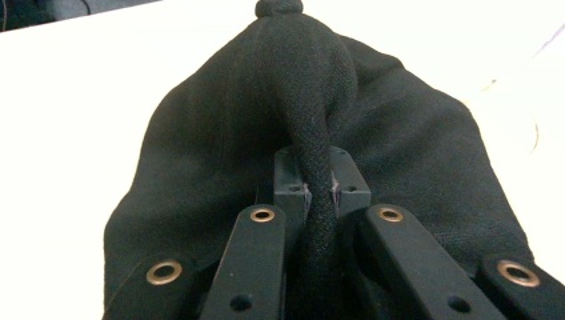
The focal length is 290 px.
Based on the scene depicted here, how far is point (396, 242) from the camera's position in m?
0.06

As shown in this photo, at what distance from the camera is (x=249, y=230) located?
0.07 m

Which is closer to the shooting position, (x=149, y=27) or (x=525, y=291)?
(x=525, y=291)

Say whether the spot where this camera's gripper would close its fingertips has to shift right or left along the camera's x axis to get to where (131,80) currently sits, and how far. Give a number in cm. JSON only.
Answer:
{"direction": "left", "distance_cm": 16.7}

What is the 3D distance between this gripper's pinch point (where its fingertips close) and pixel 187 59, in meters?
0.27

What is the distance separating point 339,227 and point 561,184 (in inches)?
14.25

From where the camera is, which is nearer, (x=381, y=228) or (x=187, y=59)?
(x=381, y=228)

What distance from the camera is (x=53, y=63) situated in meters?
0.30

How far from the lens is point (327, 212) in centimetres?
8.2

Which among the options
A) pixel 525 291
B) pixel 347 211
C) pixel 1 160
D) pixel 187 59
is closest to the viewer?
pixel 525 291

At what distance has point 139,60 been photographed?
0.31m

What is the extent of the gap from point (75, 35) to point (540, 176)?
0.54m

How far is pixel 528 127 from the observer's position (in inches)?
13.27

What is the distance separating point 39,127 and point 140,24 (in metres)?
0.16

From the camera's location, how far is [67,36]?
320 millimetres

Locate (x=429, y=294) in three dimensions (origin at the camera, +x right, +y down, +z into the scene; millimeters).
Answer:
(26, 23, 50)

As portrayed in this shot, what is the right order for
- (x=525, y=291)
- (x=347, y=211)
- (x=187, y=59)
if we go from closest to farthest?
(x=525, y=291) → (x=347, y=211) → (x=187, y=59)

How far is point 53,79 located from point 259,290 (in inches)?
13.55

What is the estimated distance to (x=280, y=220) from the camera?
72mm

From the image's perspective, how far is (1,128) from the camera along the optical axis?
10.24 inches

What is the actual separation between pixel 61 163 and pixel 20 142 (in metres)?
0.04

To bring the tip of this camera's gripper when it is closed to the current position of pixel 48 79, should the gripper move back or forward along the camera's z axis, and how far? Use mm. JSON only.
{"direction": "forward", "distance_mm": 177}

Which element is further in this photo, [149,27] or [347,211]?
[149,27]

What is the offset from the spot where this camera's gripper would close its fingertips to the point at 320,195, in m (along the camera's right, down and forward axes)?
(0.001, 0.008, -0.028)

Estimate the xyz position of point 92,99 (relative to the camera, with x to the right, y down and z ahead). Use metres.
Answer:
(-0.187, -0.060, 0.282)

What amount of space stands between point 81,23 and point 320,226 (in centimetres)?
39.2

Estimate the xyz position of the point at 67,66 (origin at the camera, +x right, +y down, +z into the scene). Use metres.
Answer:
(-0.224, -0.098, 0.299)
